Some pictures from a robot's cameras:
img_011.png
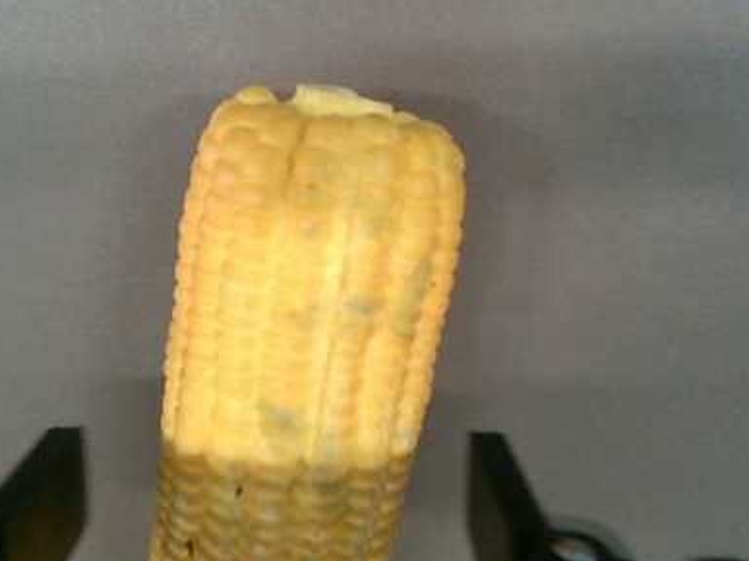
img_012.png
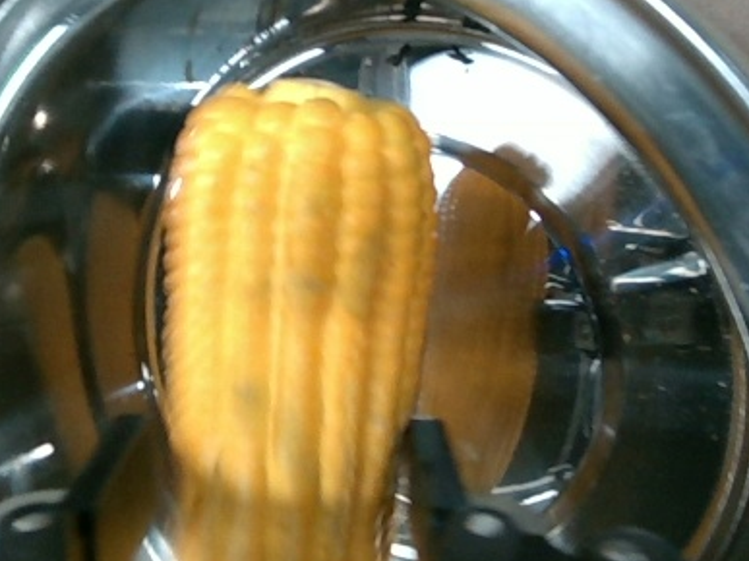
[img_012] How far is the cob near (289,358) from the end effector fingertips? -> 34 millimetres in a straight line.
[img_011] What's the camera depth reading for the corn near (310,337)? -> Close to 123 millimetres.
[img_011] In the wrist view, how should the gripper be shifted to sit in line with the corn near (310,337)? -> The offset is 7 millimetres to the right and 39 millimetres up.
